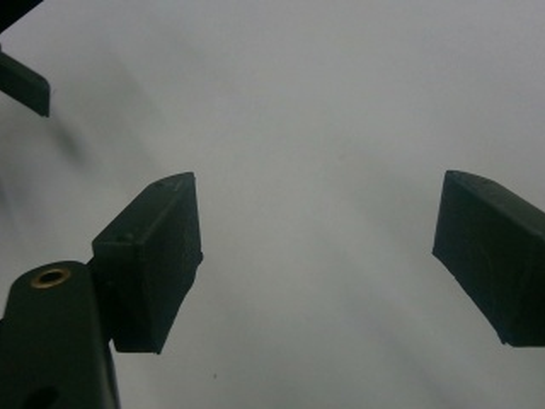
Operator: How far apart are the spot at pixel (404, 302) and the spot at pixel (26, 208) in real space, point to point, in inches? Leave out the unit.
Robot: 11.0
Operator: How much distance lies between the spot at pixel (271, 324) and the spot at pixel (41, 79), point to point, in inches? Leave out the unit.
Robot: 8.2
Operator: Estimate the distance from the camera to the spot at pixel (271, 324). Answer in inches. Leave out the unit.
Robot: 7.5
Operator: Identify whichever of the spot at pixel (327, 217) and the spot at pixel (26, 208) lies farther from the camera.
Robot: spot at pixel (26, 208)
